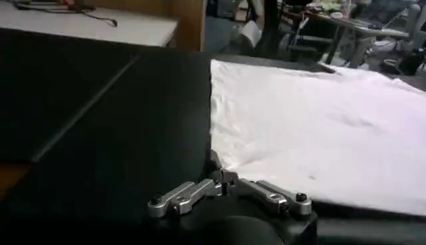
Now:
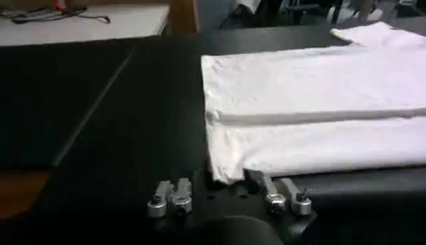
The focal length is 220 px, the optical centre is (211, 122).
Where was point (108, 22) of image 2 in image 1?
[115, 25]
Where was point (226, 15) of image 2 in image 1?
[227, 43]
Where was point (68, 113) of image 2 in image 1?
[58, 107]
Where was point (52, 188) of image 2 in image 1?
[25, 187]
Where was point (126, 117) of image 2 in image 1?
[121, 122]
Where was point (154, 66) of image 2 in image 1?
[156, 75]
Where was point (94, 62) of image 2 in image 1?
[94, 61]
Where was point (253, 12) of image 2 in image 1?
[253, 45]
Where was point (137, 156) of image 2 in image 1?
[128, 166]
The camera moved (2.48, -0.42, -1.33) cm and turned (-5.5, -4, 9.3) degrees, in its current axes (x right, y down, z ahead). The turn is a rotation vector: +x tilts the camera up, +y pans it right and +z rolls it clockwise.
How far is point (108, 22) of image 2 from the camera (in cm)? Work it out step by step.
Match in image 1: (115, 25)
Lens distortion: small
Without the rotation = (115, 25) rotated by (5.5, 4, -9.3) degrees = (113, 18)
Disparity in x = 113 - 108 = 5 px, too small to triangulate
Estimated depth ~ 88.0 cm
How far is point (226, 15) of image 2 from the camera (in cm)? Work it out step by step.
Match in image 1: (227, 43)
Lens distortion: small
Without the rotation = (227, 43) rotated by (5.5, 4, -9.3) degrees = (228, 15)
Disparity in x = 228 - 226 = 2 px, too small to triangulate
Estimated depth ~ 386.2 cm
